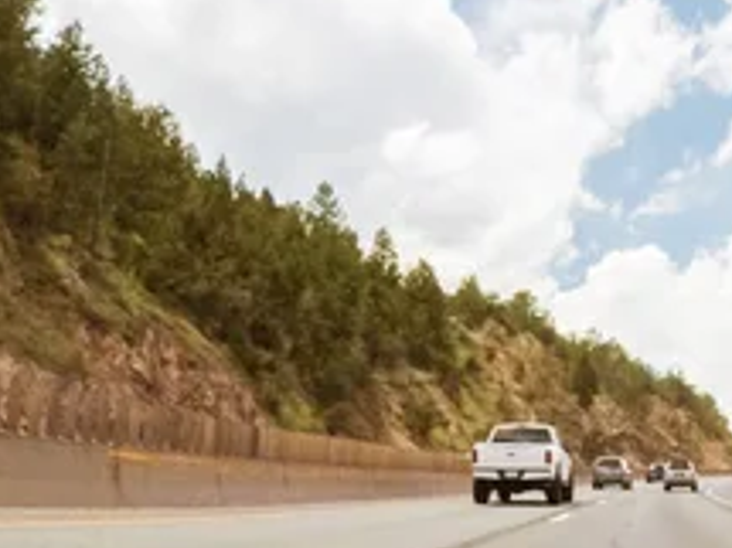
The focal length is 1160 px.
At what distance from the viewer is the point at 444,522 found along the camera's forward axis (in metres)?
17.8

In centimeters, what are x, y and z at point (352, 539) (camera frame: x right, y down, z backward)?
(-9, 279, -1280)

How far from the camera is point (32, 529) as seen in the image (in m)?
11.7

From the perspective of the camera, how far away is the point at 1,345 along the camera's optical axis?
46474 millimetres

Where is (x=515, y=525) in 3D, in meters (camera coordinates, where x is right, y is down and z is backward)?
(2.22, 3.62, -17.10)

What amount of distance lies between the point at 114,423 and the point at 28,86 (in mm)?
47788

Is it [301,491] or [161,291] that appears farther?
[161,291]

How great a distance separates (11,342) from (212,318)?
29452 mm

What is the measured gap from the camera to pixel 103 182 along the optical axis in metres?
66.3

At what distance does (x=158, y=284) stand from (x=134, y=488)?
52.9 meters

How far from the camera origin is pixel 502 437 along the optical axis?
105ft

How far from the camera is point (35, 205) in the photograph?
57.5m

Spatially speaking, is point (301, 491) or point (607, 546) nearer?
point (607, 546)

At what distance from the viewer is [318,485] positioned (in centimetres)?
3151

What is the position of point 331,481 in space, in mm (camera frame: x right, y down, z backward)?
(-800, 5610, -32926)

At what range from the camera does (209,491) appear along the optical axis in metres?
23.4

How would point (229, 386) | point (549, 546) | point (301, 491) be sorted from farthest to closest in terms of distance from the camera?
1. point (229, 386)
2. point (301, 491)
3. point (549, 546)

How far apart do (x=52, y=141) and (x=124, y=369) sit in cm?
1732

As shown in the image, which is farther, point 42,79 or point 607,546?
point 42,79

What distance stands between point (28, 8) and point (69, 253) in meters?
20.0

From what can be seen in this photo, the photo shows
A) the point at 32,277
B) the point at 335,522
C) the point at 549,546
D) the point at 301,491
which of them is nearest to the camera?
the point at 549,546

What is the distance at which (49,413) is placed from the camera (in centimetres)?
1840

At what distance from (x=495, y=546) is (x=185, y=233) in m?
69.0
